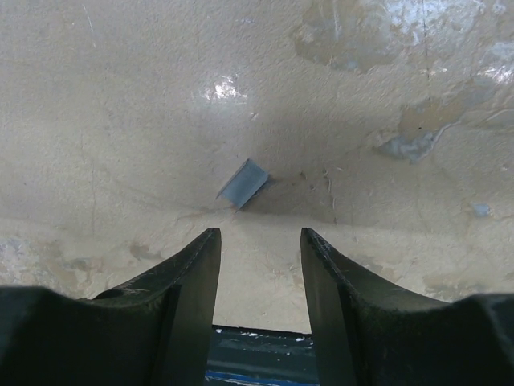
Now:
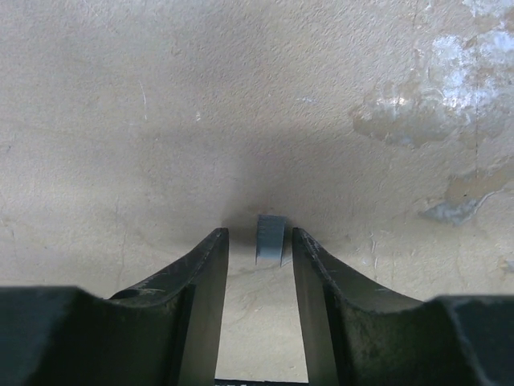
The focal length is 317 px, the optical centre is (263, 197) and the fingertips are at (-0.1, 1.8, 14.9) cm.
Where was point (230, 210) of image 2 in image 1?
[184, 144]
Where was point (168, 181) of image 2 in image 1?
[124, 114]
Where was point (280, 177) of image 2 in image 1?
[229, 108]
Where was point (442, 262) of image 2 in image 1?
[402, 204]
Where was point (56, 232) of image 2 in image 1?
[32, 168]
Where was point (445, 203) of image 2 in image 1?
[399, 136]
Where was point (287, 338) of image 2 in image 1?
[255, 283]
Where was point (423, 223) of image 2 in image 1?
[378, 160]
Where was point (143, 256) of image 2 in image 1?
[111, 193]
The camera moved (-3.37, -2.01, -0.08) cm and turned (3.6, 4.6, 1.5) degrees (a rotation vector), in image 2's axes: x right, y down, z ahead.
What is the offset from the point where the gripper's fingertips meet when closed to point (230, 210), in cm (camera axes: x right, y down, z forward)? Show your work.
In image 1: (184, 144)
Lens distortion: small
With the camera's turn undone = (184, 144) rotated by (-3.6, -4.6, -1.5) degrees = (156, 166)
Disparity in x = 156 - 230 = -74 px
Pixels from centre = 156 - 263 = -107 px
Depth = (focal length · move right - pixels from centre · move ahead) / disparity = (317 · (-3.37) - (-107) · (-0.08)) / (-74) = (-1068.29 - 8.56) / (-74) = -1076.85 / (-74) = 14.6 cm
Right of the camera = (x - centre x) · depth / focal length = (230 - 263) · 14.6 / 317 = -1.5 cm
Down from the camera = (y - centre y) · depth / focal length = (210 - 197) · 14.6 / 317 = 0.6 cm
Offset = (right, down, depth) - fingertips = (-1.5, 0.6, 14.6) - (-0.1, 1.8, 14.9) = (-1.4, -1.2, -0.3) cm
Between the fingers? maybe
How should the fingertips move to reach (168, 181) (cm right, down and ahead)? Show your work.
In image 1: (124, 114)
Lens distortion: small
With the camera's turn undone = (124, 114) rotated by (-3.6, -4.6, -1.5) degrees = (93, 136)
Disparity in x = 93 - 168 = -75 px
Pixels from centre = 93 - 263 = -170 px
Depth = (focal length · move right - pixels from centre · move ahead) / disparity = (317 · (-3.37) - (-170) · (-0.08)) / (-75) = (-1068.29 - 13.6) / (-75) = -1081.89 / (-75) = 14.4 cm
Right of the camera = (x - centre x) · depth / focal length = (168 - 263) · 14.4 / 317 = -4.3 cm
Down from the camera = (y - centre y) · depth / focal length = (181 - 197) · 14.4 / 317 = -0.7 cm
Offset = (right, down, depth) - fingertips = (-4.3, -0.7, 14.4) - (-0.1, 1.8, 14.9) = (-4.2, -2.5, -0.5) cm
Between the fingers? no
